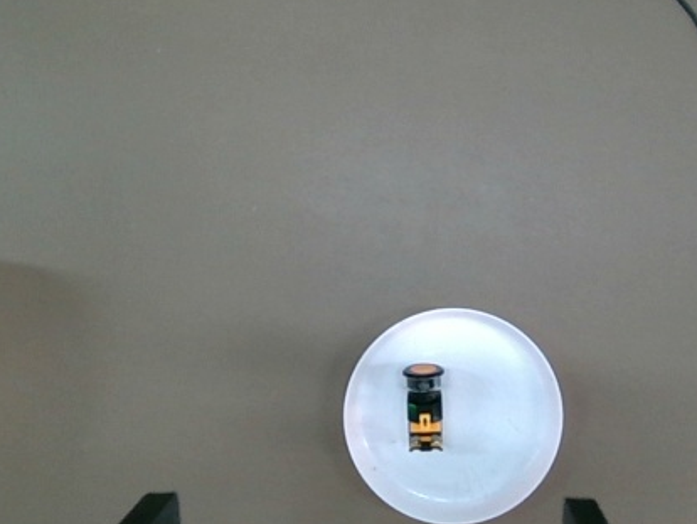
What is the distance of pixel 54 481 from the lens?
60.6cm

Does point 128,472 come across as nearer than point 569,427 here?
No

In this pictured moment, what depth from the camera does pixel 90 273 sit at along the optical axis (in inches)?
23.67

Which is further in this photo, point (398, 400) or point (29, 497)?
point (29, 497)

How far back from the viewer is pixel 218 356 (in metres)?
0.586

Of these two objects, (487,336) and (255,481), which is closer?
(487,336)

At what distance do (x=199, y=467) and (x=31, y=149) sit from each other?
31.8cm

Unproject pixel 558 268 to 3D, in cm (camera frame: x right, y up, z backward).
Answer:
(18.1, -0.6, -54.7)

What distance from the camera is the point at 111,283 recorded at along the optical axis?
59.9 centimetres

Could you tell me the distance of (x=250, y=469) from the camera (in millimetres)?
583

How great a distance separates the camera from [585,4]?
54.4 centimetres

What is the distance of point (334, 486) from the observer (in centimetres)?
57.3

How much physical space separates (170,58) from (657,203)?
441mm

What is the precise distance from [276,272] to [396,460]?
0.638ft

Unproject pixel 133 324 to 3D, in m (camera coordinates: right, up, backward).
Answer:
(-0.188, -0.055, -0.596)

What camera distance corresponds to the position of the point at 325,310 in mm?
574

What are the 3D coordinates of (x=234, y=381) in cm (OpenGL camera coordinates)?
(-9.8, -10.5, -58.5)

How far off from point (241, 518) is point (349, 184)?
1.015 feet

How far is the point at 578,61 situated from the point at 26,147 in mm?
489

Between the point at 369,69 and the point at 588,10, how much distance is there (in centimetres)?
19.5

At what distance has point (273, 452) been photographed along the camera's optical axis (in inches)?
22.84
